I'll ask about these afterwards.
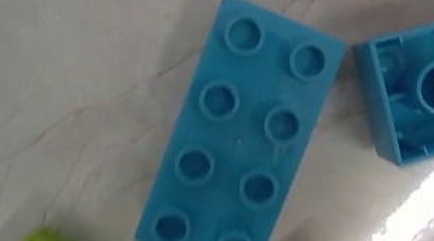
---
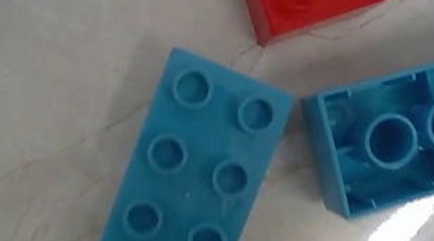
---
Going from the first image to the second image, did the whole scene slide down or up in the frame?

down

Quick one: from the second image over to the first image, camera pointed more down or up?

down

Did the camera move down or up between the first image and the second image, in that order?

up

